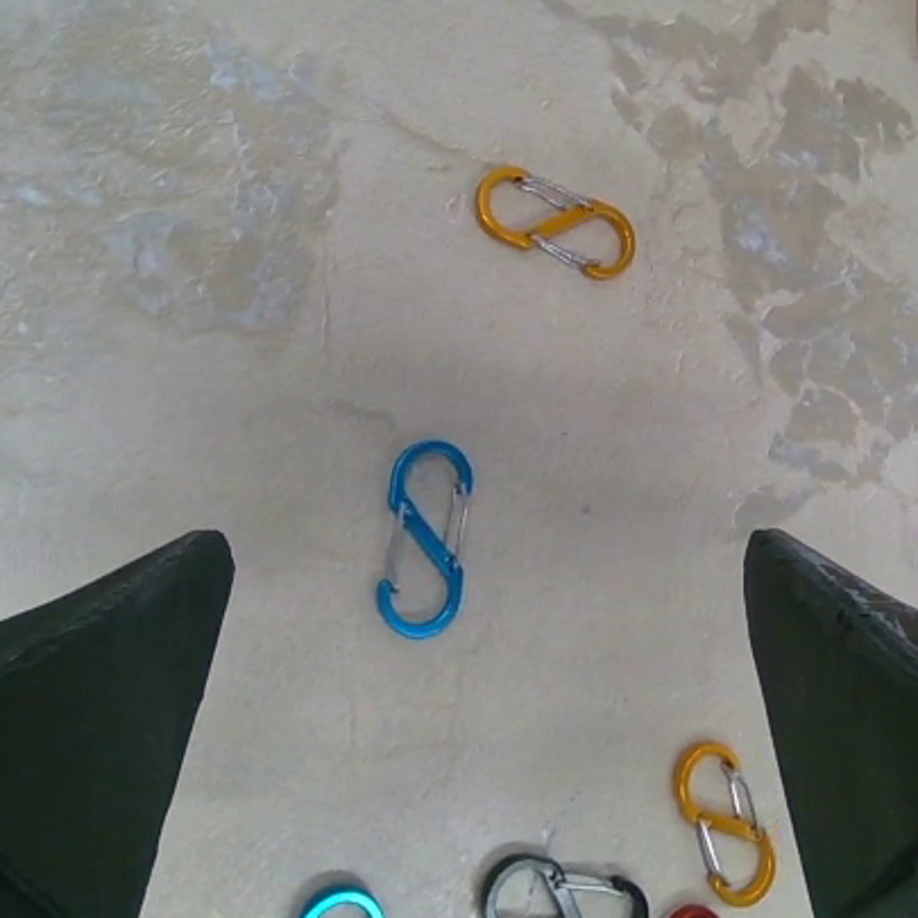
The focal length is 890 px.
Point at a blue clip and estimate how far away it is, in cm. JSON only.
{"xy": [443, 554], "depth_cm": 23.6}
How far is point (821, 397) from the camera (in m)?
0.296
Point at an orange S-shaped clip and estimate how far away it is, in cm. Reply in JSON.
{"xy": [579, 211], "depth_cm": 26.1}
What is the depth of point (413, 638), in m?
0.232
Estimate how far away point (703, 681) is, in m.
0.268
